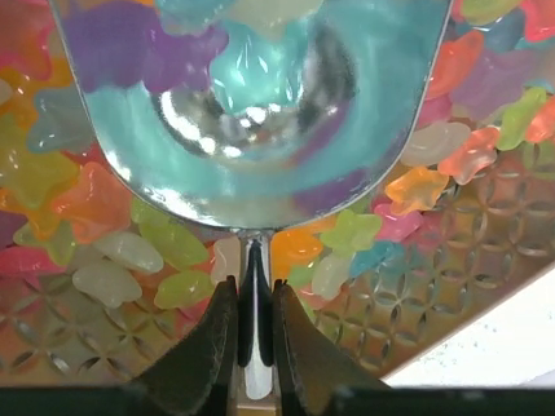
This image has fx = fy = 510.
**Question:** point (357,348) or point (480,384) nearer to camera
**Answer:** Point (357,348).

**Question:** depth of point (269,218)
**Answer:** 120 mm.

**Question:** Which of point (532,336) and point (224,353) is at the front, depth-wise?
**Answer:** Point (224,353).

**Question:** Which is farther out, point (176,119) or point (331,322)?
**Answer:** Point (331,322).

**Question:** Point (331,322) to point (480,384), how far?
**Answer:** 224 mm.

